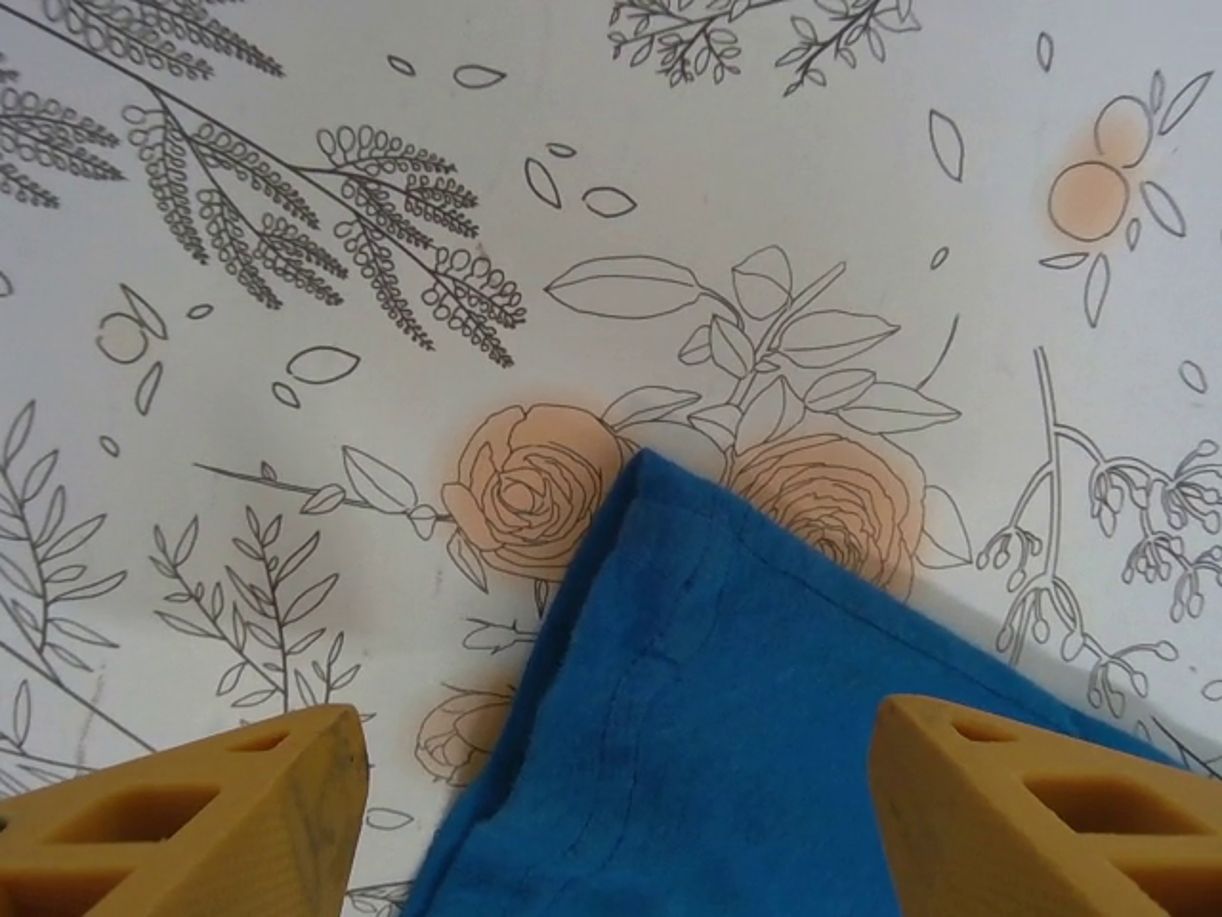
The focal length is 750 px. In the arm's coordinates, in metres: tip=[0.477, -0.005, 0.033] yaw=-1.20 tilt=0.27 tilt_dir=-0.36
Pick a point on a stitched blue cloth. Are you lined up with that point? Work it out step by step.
Stitched blue cloth: pixel (676, 768)
Where the gripper would land: (593, 660)
Gap right in the image ≈ 0.013 m
Gap up in the image ≈ -0.021 m
Image right, in the arm's axes = (cos(yaw), sin(yaw)) = (cos(-1.20), sin(-1.20)) = (0.362, -0.932)
Image up, in the arm's axes = (-sin(yaw), cos(yaw)) = (0.932, 0.362)
Move = gap right × image right + gap up × image up = 0.013 × (0.362, -0.932) + (-0.021) × (0.932, 0.362) = (-0.015, -0.020) m
Goal = tip + move = (0.477, -0.005) + (-0.015, -0.020) = (0.462, -0.025) m
Distance to move = √((-0.015)² + (-0.020)²) = 0.025 m
Lined up (within 0.02 m)? 0.025 ≥ 0.02, so no
